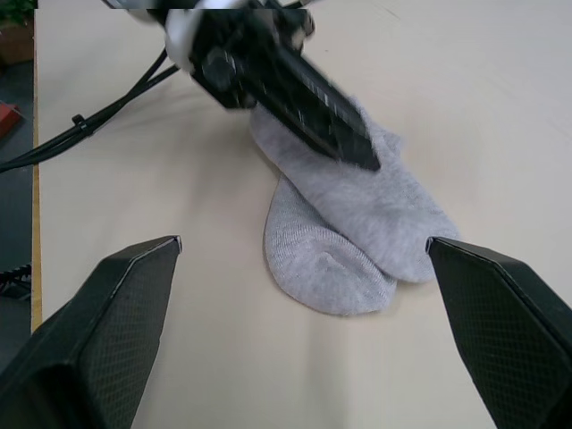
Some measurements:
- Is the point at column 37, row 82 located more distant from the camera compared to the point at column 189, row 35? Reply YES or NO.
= YES
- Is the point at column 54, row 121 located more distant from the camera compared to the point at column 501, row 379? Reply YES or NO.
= YES
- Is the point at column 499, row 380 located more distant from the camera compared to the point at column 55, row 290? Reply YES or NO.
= NO
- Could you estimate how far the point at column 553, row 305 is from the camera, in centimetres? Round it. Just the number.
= 6
